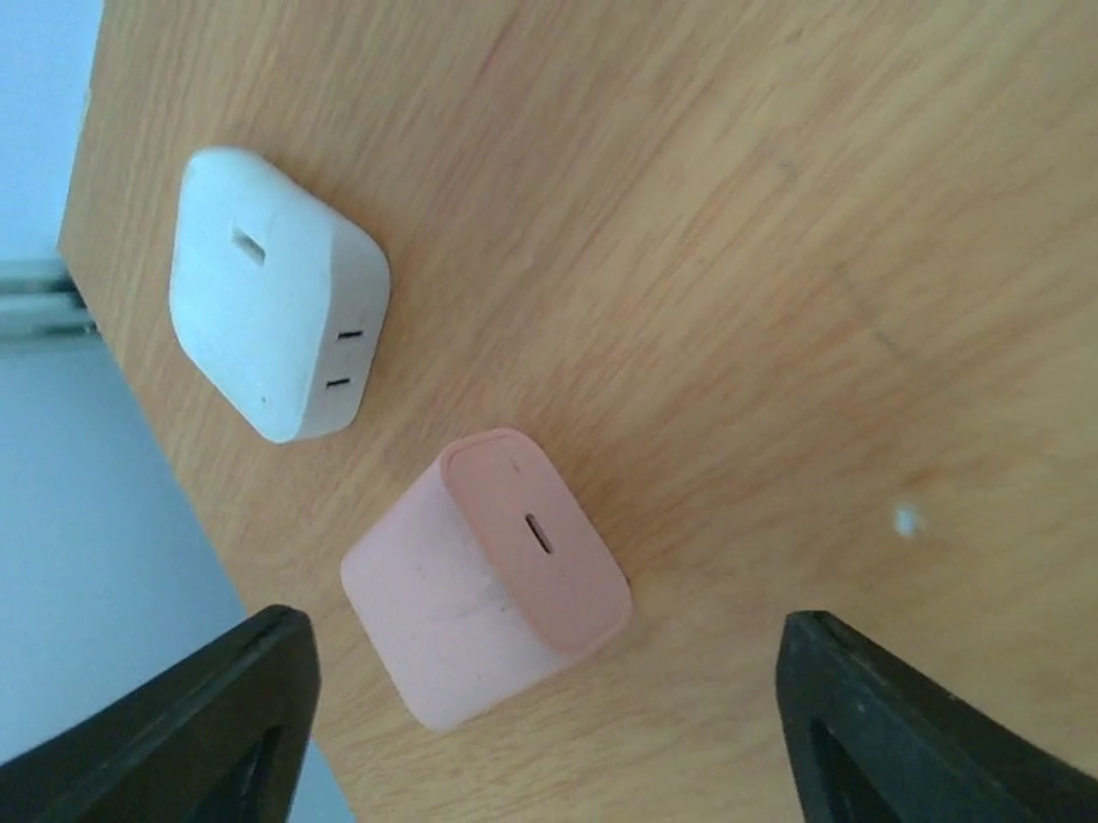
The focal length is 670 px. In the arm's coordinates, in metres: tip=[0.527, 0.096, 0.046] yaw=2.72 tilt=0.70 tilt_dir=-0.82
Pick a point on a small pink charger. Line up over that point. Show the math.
Small pink charger: pixel (486, 583)
Where the gripper would land: (660, 567)
Gap right in the picture ≈ -0.016 m
Gap up in the picture ≈ 0.002 m
Picture right, in the arm's axes = (cos(yaw), sin(yaw)) = (cos(2.72), sin(2.72)) = (-0.912, 0.409)
Picture up, in the arm's axes = (-sin(yaw), cos(yaw)) = (-0.409, -0.912)
Move = gap right × picture right + gap up × picture up = -0.016 × (-0.912, 0.409) + 0.002 × (-0.409, -0.912) = (0.014, -0.008) m
Target = tip + move = (0.527, 0.096) + (0.014, -0.008) = (0.541, 0.088) m
Length of the move = √(0.014² + (-0.008)²) = 0.016 m
Lined up already (within 0.02 m)? 0.016 < 0.02, so yes
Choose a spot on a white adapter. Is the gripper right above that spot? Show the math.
White adapter: pixel (280, 283)
Where the gripper would land: (660, 567)
Gap right in the picture ≈ -0.086 m
Gap up in the picture ≈ 0.048 m
Picture right, in the arm's axes = (cos(yaw), sin(yaw)) = (cos(2.72), sin(2.72)) = (-0.912, 0.409)
Picture up, in the arm's axes = (-sin(yaw), cos(yaw)) = (-0.409, -0.912)
Move = gap right × picture right + gap up × picture up = -0.086 × (-0.912, 0.409) + 0.048 × (-0.409, -0.912) = (0.059, -0.079) m
Target = tip + move = (0.527, 0.096) + (0.059, -0.079) = (0.586, 0.017) m
Length of the move = √(0.059² + (-0.079)²) = 0.099 m
Lined up (within 0.02 m)? 0.099 ≥ 0.02, so no
